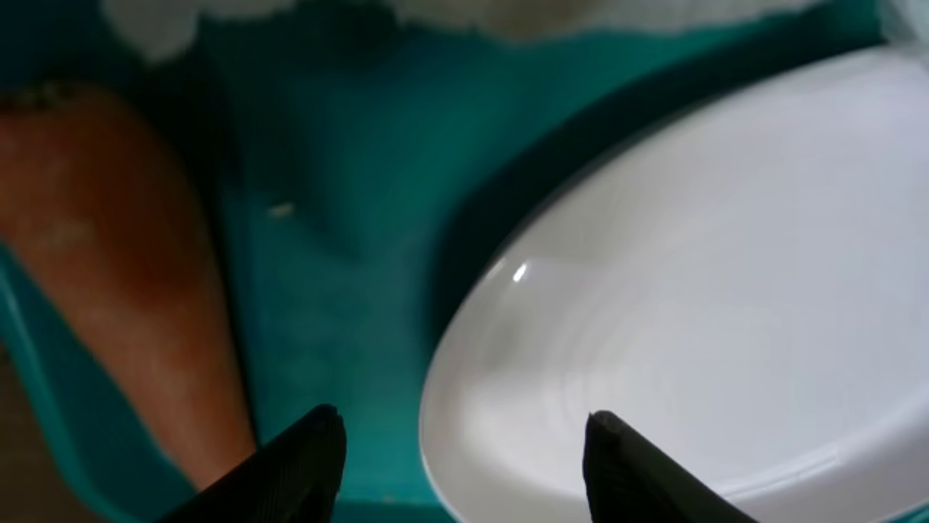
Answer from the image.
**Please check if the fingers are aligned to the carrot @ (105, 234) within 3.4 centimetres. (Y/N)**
N

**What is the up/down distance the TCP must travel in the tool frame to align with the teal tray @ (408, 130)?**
Looks like 5.4 centimetres up.

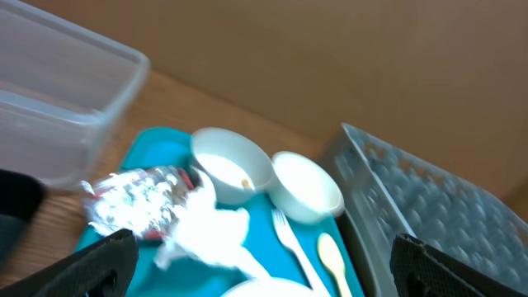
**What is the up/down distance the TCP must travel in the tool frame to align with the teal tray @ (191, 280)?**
Looks like 14.4 centimetres down.

